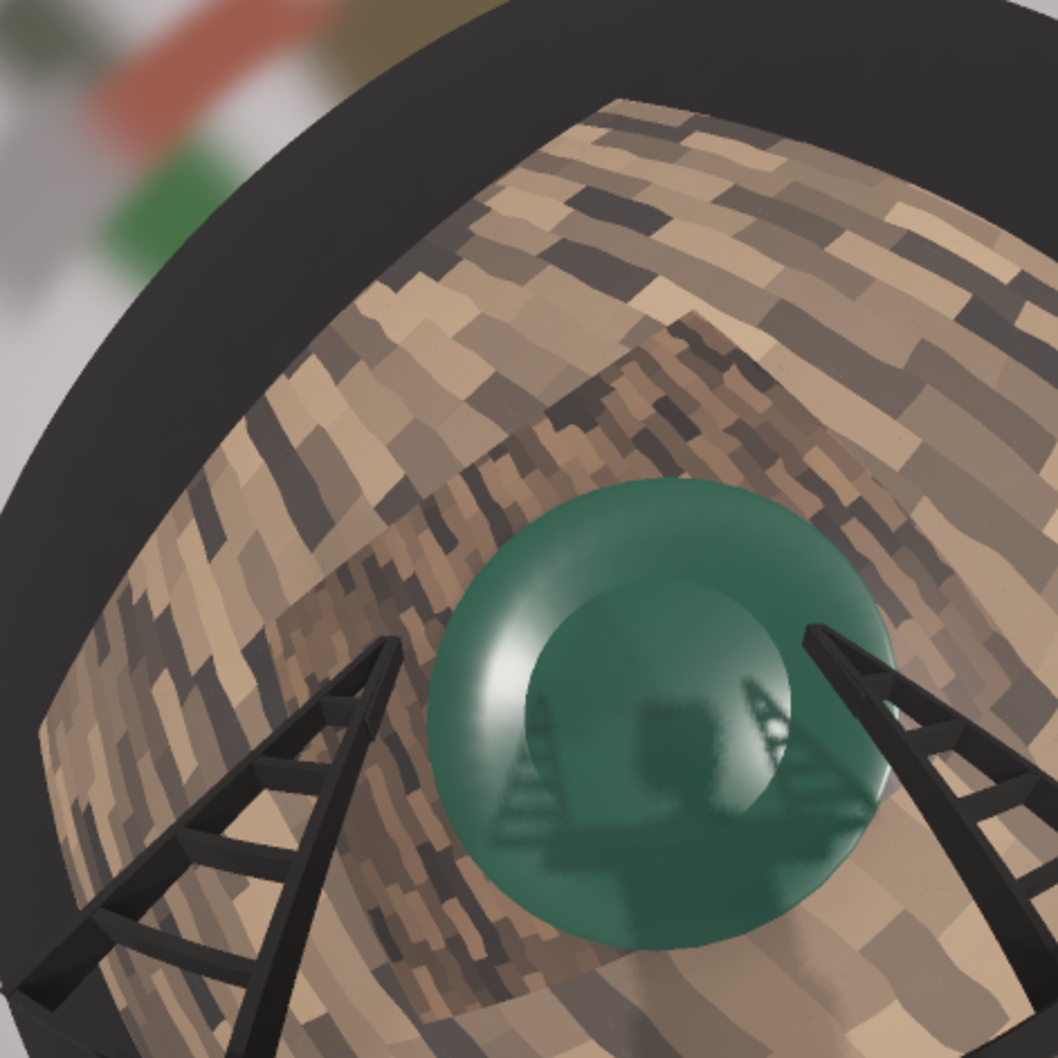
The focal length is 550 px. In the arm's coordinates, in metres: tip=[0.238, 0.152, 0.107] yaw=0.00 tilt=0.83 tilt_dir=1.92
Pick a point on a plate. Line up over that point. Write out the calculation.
Plate: at (657, 715)
Going straight down, the gripper lands at: (689, 699)
Offset right in the picture ≈ -0.017 m
Offset up in the picture ≈ -0.006 m
Picture right, in the arm's axes = (cos(yaw), sin(yaw)) = (cos(0.00), sin(0.00)) = (1.000, 0.000)
Picture up, in the arm's axes = (-sin(yaw), cos(yaw)) = (0.000, 1.000)
Move = offset right × picture right + offset up × picture up = -0.017 × (1.000, 0.000) + (-0.006) × (0.000, 1.000) = (-0.017, -0.006) m
Goal = tip + move = (0.238, 0.152) + (-0.017, -0.006) = (0.221, 0.146) m
Length of the move = √((-0.017)² + (-0.006)²) = 0.018 m
Lined up before the move (within 0.02 m)? 0.018 < 0.02, so yes
